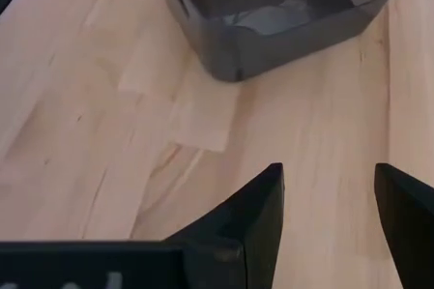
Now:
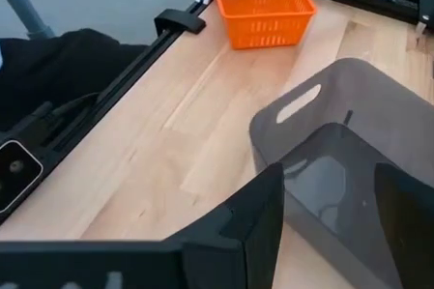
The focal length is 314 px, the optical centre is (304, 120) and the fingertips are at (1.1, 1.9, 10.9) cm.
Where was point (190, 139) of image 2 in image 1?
[121, 35]
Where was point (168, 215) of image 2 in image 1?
[109, 116]
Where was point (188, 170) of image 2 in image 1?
[124, 68]
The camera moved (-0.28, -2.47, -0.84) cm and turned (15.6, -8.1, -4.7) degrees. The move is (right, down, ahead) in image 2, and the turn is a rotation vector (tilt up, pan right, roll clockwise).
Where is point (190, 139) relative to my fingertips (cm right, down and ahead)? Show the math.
In image 1: (121, 35)
Lens distortion: small
Corrected for the turn = (121, 35) rotated by (-15.6, 8.1, 4.7) degrees = (185, 114)
Disparity in y = 114 - 139 = -25 px
Pixels from centre = 114 - 120 = -6 px
Depth = (focal length · move down - pixels from centre · move ahead) / disparity = (314 · (-2.47) - (-6) · (-0.84)) / (-25) = (-775.58 - 5.04) / (-25) = -780.62 / (-25) = 31.2 cm
Right of the camera = (x - centre x) · depth / focal length = (190 - 304) · 31.2 / 314 = -11.3 cm
Down from the camera = (y - centre y) · depth / focal length = (139 - 120) · 31.2 / 314 = 1.9 cm
Offset = (right, down, depth) - fingertips = (-11.3, 1.9, 31.2) - (1.1, 1.9, 10.9) = (-12.4, 0.0, 20.3) cm
Between the fingers? no
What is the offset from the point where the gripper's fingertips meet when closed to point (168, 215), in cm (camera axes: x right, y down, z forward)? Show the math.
In image 1: (109, 116)
Lens distortion: small
Corrected for the turn = (109, 116) rotated by (-15.6, 8.1, 4.7) degrees = (159, 187)
Disparity in y = 187 - 215 = -28 px
Pixels from centre = 187 - 120 = 67 px
Depth = (focal length · move down - pixels from centre · move ahead) / disparity = (314 · (-2.47) - 67 · (-0.84)) / (-28) = (-775.58 - (-56.28)) / (-28) = -719.3 / (-28) = 25.7 cm
Right of the camera = (x - centre x) · depth / focal length = (168 - 304) · 25.7 / 314 = -11.1 cm
Down from the camera = (y - centre y) · depth / focal length = (215 - 120) · 25.7 / 314 = 7.8 cm
Offset = (right, down, depth) - fingertips = (-11.1, 7.8, 25.7) - (1.1, 1.9, 10.9) = (-12.2, 5.9, 14.8) cm
Between the fingers? no
